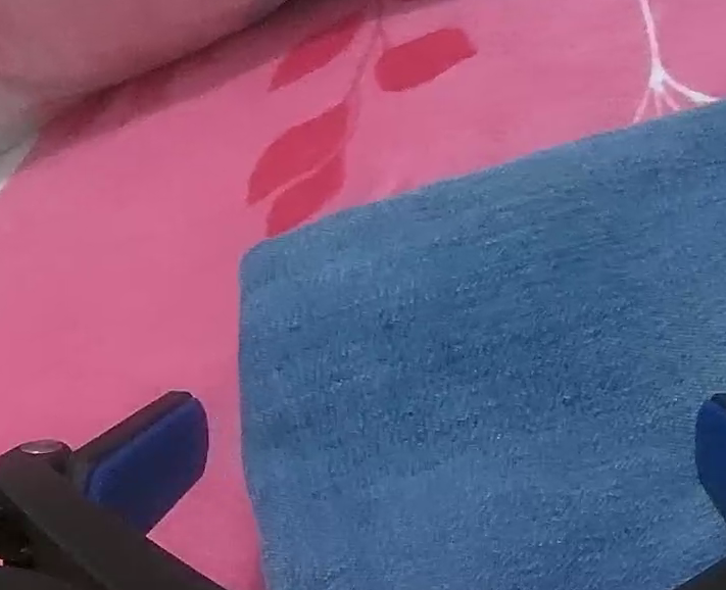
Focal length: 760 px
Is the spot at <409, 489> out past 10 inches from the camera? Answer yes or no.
No.
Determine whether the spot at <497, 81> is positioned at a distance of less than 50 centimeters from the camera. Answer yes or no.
Yes.
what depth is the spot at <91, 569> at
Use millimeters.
72 millimeters.
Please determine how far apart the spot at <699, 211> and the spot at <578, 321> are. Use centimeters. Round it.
4 centimeters.
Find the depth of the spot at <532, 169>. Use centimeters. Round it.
17 centimeters.
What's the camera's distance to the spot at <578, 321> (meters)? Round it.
0.16 meters.
